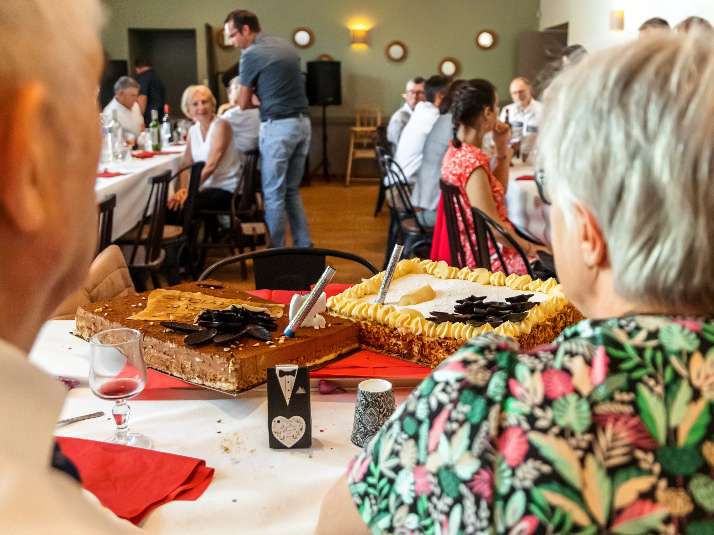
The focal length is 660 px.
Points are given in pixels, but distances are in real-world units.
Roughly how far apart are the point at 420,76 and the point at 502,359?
10.6 m

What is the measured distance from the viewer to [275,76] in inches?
190

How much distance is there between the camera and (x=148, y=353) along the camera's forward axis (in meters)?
1.44

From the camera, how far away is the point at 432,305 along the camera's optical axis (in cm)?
167

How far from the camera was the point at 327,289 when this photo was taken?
6.41 feet

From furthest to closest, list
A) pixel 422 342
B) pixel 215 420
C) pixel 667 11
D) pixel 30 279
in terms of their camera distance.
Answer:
pixel 667 11 → pixel 422 342 → pixel 215 420 → pixel 30 279

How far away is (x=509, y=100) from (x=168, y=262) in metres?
7.90

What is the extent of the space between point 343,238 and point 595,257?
18.9 feet

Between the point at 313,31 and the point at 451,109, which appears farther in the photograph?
the point at 313,31

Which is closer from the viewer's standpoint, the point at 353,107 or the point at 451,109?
the point at 451,109

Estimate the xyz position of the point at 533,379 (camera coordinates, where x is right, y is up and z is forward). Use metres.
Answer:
(0.18, -0.11, 0.67)

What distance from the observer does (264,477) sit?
1.08 meters

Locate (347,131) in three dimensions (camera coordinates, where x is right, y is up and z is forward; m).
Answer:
(-0.17, 2.28, 11.13)

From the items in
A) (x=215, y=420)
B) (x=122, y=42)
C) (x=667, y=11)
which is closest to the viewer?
(x=215, y=420)

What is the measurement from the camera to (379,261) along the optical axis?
218 inches

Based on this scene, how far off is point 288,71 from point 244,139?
3.46 feet

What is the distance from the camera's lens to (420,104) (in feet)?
18.2

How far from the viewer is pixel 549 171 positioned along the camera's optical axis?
0.77 metres

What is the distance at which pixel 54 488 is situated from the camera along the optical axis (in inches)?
12.6

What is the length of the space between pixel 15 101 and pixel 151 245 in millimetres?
3395

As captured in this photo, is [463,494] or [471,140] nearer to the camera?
[463,494]

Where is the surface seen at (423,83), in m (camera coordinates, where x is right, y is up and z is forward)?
(0.76, 2.11, 7.59)

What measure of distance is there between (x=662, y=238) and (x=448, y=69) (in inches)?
417
